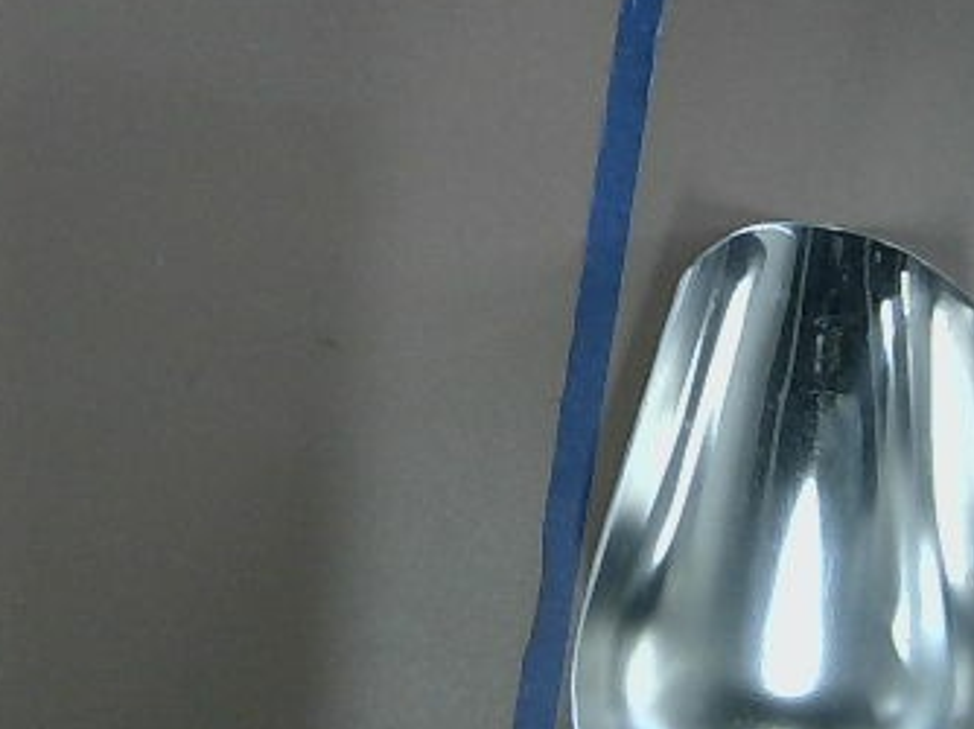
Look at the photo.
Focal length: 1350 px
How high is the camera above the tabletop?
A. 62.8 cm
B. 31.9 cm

B. 31.9 cm

